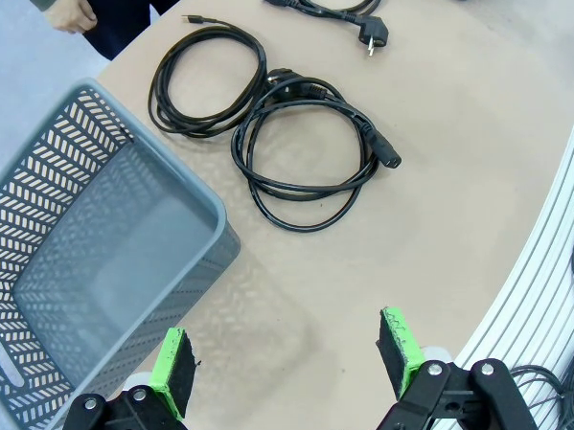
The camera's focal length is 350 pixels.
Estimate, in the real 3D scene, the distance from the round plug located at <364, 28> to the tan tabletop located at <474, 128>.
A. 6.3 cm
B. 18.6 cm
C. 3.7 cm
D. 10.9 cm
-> B. 18.6 cm
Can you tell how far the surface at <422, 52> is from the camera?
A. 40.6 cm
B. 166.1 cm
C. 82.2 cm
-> A. 40.6 cm
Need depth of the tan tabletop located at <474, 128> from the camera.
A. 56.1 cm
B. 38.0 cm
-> B. 38.0 cm
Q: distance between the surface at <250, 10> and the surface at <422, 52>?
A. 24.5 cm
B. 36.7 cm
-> A. 24.5 cm
